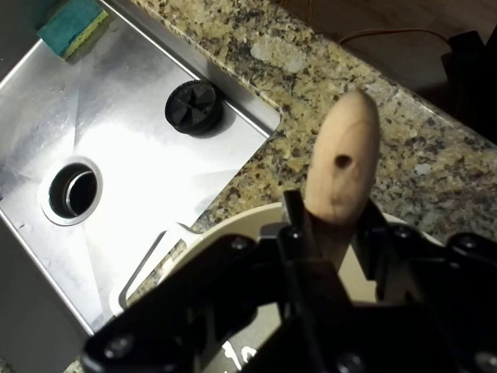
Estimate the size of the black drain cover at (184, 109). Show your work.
True size ≈ 8.4 cm
Opposite edges: (166, 116), (219, 99)
Size in pixels = √((219 − 166)² + (116 − 99)²) = 56 px
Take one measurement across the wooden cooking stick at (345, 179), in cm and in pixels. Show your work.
True size ≈ 2.3 cm
Opposite edges: (308, 172), (371, 185)
Size in pixels = √((371 − 308)² + (185 − 172)²) = 64 px
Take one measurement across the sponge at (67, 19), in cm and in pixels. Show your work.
True size ≈ 7.4 cm
Opposite edges: (57, 10), (87, 38)
Size in pixels = √((87 − 57)² + (38 − 10)²) = 41 px
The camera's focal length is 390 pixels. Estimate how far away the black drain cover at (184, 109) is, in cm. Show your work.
Distance = focal length × true size ÷ size in pixels = 390 × 8.4 ÷ 56 = 58.5 cm
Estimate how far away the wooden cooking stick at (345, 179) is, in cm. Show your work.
Distance = focal length × true size ÷ size in pixels = 390 × 2.3 ÷ 64 = 14.0 cm
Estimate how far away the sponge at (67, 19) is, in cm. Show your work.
Distance = focal length × true size ÷ size in pixels = 390 × 7.4 ÷ 41 = 70.4 cm
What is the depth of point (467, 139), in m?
0.340
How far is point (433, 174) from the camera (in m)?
0.340
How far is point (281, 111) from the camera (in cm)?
39.0
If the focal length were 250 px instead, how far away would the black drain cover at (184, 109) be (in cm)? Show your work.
Distance = focal length × true size ÷ size in pixels = 250 × 8.4 ÷ 56 = 37.5 cm
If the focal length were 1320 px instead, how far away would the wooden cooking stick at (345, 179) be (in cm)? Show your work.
Distance = focal length × true size ÷ size in pixels = 1320 × 2.3 ÷ 64 = 47.4 cm
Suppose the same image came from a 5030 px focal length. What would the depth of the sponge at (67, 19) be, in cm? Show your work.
Distance = focal length × true size ÷ size in pixels = 5030 × 7.4 ÷ 41 = 907.9 cm
